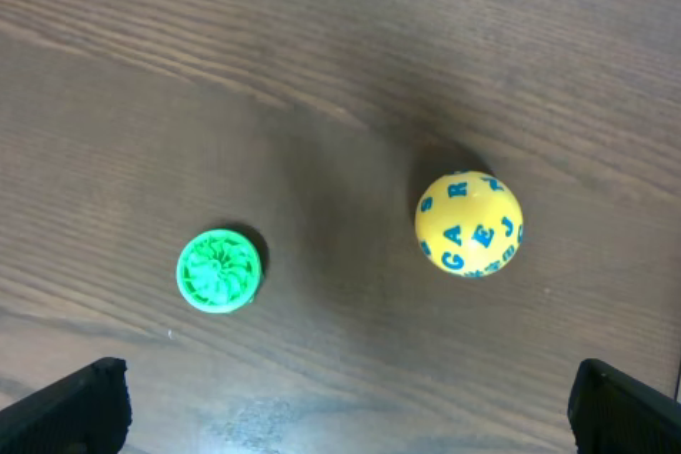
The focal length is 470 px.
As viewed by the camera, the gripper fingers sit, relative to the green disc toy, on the right.
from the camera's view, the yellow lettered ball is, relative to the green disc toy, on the right.
